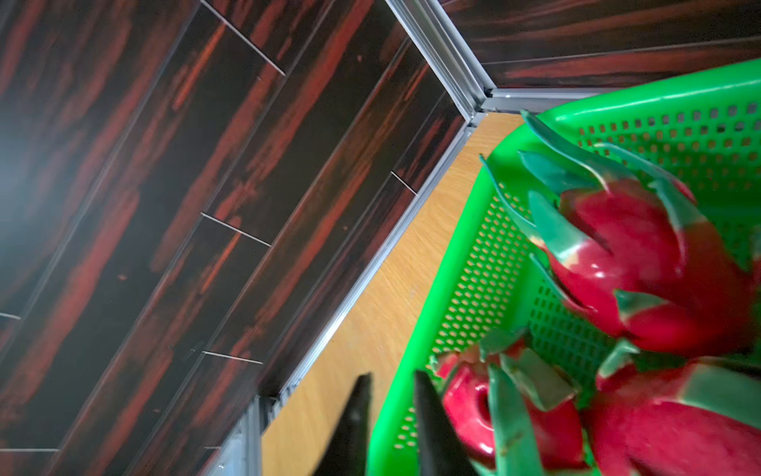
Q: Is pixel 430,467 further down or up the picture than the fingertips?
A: Down
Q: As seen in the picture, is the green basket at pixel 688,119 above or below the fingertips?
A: Above
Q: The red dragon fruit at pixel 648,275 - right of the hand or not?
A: Yes
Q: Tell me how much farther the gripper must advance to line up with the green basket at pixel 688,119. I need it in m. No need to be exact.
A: 0.13 meters
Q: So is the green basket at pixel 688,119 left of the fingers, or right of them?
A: Right
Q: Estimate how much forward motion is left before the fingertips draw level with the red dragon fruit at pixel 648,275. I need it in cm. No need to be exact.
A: 6 centimeters
